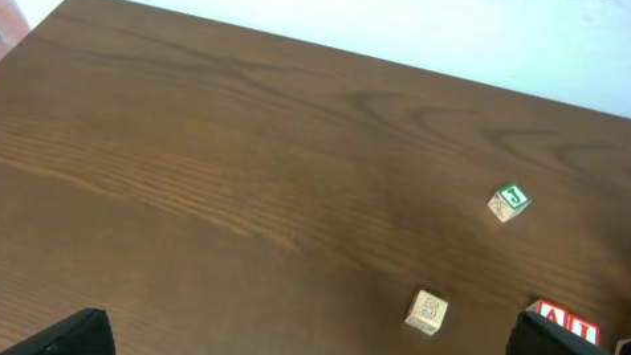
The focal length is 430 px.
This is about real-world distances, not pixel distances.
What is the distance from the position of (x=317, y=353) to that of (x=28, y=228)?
0.35 meters

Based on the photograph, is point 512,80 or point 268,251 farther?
point 512,80

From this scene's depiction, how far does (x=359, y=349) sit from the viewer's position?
16.95 inches

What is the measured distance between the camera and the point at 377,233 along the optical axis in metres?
0.51

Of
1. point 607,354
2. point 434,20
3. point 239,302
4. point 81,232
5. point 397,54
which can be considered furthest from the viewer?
point 397,54

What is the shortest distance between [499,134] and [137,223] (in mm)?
488

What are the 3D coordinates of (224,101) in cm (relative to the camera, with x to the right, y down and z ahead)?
(-12.8, -10.8, 60.7)

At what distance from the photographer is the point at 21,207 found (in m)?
0.49

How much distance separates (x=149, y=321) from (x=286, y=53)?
43.4cm

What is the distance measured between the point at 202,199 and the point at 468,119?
15.10 inches

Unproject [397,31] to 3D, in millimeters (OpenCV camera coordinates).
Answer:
(126, -226, 669)

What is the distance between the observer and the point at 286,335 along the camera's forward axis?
1.418ft

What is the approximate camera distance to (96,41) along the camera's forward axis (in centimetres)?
66.0

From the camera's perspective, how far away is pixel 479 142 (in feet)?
1.95

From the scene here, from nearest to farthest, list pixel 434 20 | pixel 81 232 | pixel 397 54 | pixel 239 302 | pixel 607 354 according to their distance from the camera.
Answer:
1. pixel 607 354
2. pixel 239 302
3. pixel 81 232
4. pixel 434 20
5. pixel 397 54

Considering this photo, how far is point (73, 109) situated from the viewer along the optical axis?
581 millimetres

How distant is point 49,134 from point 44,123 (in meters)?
0.02

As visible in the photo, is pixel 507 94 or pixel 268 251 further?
pixel 507 94

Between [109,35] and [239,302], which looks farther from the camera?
[109,35]

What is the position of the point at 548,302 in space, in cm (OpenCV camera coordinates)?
(25.3, 13.6, 46.9)

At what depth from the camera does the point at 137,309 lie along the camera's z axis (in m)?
0.44

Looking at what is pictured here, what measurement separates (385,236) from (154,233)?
26.5 centimetres

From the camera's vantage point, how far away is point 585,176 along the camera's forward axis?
573 millimetres
